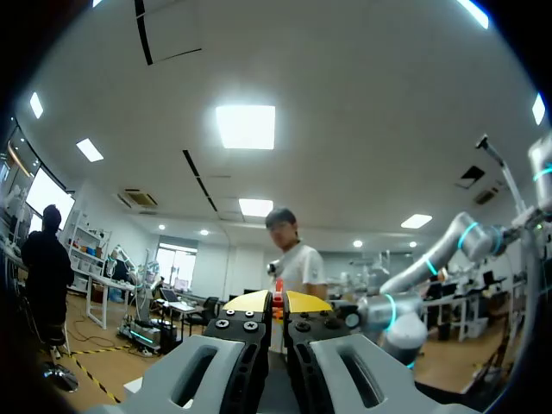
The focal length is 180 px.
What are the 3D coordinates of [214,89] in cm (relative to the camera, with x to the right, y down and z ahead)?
(-60.7, -114.4, 132.2)

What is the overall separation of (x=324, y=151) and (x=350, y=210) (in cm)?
159.2

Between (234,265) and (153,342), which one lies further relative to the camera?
(234,265)

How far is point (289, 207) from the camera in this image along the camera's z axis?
3259 mm

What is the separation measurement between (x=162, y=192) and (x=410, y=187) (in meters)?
4.387

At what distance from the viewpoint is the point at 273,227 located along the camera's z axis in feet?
3.482

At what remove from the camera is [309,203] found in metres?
3.084

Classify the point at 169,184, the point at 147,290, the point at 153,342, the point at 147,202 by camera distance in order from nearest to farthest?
the point at 153,342
the point at 147,290
the point at 169,184
the point at 147,202

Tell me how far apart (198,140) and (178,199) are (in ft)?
5.707

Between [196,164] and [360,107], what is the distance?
84.75 inches

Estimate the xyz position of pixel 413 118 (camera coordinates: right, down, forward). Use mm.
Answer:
(1436, -1021, 1379)

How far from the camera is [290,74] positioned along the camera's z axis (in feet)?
3.993

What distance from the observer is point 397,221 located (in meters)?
3.526

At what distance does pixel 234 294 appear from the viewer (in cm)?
438.9

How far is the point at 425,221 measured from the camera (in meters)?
3.418

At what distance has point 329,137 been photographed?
1838 mm

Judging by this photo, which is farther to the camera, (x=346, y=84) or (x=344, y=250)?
(x=344, y=250)

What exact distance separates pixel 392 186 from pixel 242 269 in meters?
4.003

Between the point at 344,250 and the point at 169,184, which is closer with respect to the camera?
the point at 169,184

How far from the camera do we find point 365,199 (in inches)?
113.47

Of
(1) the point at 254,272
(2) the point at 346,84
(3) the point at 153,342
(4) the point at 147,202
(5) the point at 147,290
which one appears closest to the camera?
(2) the point at 346,84

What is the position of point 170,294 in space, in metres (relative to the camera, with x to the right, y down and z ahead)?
(-1.482, 1.098, 1.968)

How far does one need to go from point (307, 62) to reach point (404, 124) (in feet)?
4.042
